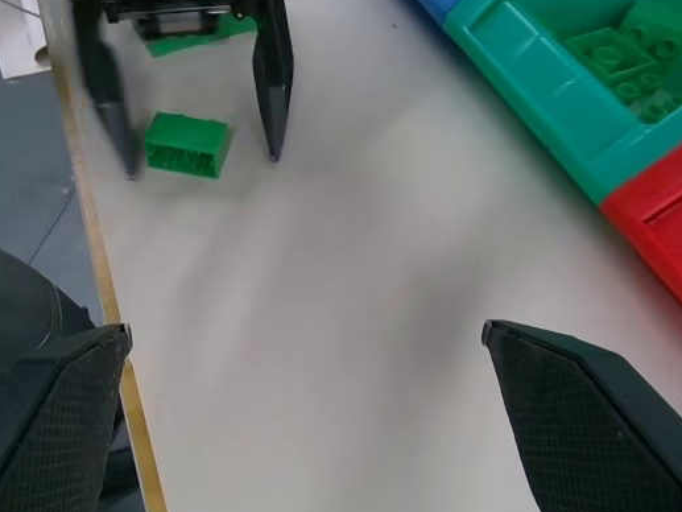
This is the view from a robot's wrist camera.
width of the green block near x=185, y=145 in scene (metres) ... 0.02
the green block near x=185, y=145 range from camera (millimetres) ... 213
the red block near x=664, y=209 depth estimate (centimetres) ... 19
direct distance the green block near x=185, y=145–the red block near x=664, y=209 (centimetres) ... 18
